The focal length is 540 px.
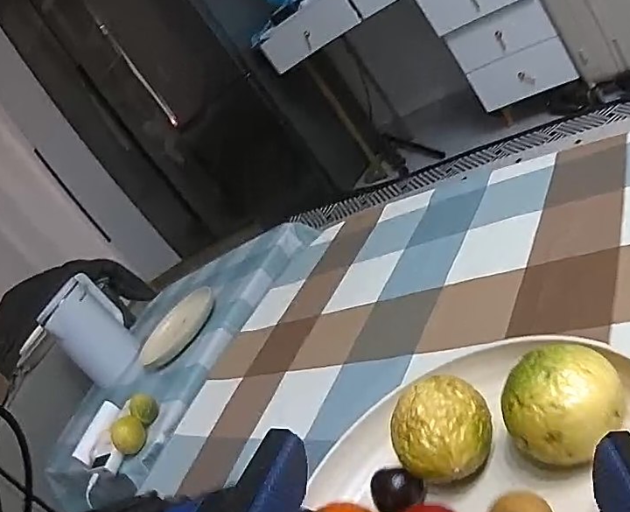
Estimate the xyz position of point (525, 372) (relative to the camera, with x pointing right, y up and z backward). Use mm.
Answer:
(79, -44, -188)

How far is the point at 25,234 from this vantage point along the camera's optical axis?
310.1 centimetres

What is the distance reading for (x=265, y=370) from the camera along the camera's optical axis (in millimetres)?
457

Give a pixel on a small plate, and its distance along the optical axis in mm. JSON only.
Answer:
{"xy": [175, 327], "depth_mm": 1009}

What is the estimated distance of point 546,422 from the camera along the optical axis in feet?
0.567

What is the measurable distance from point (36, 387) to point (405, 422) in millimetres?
1263

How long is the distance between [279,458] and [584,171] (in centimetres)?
35.5

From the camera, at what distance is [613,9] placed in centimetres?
126.6

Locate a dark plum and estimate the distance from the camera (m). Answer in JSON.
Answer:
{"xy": [395, 488], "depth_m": 0.222}

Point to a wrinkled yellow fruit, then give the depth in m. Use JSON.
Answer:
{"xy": [440, 427], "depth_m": 0.208}

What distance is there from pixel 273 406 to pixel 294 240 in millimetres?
669

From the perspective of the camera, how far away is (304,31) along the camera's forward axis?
1.785 m

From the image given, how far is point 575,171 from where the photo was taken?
0.376m

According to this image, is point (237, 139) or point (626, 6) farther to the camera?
point (237, 139)

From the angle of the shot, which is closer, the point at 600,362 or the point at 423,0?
the point at 600,362

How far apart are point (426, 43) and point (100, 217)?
7.404 ft

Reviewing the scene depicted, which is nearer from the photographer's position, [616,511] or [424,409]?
[616,511]

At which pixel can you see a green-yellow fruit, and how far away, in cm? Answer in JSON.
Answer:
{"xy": [562, 403], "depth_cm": 17.0}

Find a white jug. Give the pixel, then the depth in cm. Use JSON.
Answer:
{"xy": [92, 337], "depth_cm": 110.2}

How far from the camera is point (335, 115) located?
7.270 ft

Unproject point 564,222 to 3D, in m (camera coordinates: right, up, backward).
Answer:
(0.167, 0.025, -0.335)

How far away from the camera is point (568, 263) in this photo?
0.986 ft
